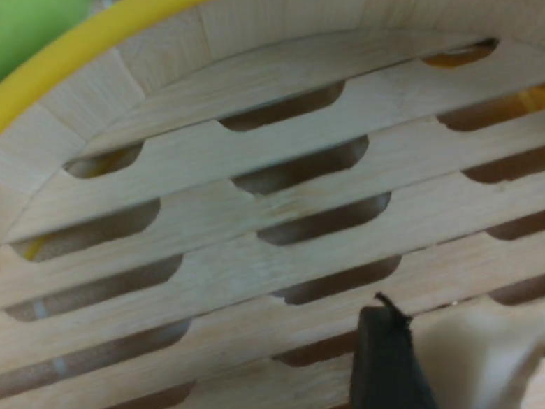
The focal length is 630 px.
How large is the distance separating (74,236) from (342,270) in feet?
0.215

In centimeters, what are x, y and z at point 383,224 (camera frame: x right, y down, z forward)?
(2.6, 0.5, 15.1)

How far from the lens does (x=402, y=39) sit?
15.4 centimetres

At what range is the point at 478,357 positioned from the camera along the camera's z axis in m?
0.138

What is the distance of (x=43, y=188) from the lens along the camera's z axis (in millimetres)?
147

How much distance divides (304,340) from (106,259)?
0.050 meters

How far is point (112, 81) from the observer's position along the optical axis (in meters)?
0.137

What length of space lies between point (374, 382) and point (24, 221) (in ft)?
0.312

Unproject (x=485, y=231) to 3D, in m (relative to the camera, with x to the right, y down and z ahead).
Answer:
(0.050, 0.006, 0.152)

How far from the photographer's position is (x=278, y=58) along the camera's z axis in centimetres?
15.3

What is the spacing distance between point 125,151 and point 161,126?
11 millimetres

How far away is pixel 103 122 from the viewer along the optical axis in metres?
0.147

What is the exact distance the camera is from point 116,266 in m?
0.148

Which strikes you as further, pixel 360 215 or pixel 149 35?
pixel 360 215

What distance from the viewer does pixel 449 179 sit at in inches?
6.02

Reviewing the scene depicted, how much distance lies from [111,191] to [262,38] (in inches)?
2.01

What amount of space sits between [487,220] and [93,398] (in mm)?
101

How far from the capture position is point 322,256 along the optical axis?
15.0cm

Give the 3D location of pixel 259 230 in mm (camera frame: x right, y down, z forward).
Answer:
(-3, 6, 150)
